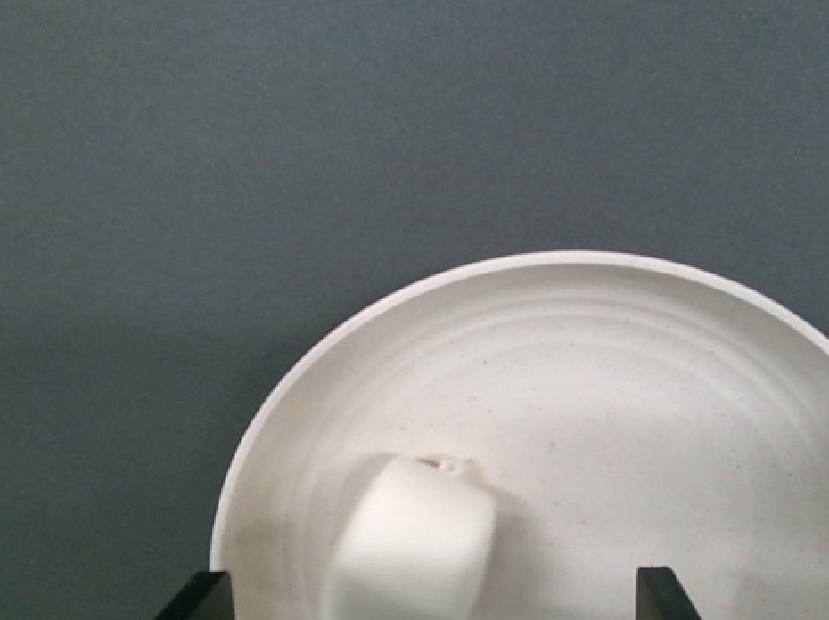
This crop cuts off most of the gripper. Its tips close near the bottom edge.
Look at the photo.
**What's the left-right and up-down distance between where the gripper is pointing and the plate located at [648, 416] in cm? A rough figure will do. Format: JSON Use signs: + is right and down.**
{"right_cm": 6, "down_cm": -4}

**Tell me how much farther the gripper must advance to line up with the plate. [cm] A rough figure will do. Format: JSON**
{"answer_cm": 4}

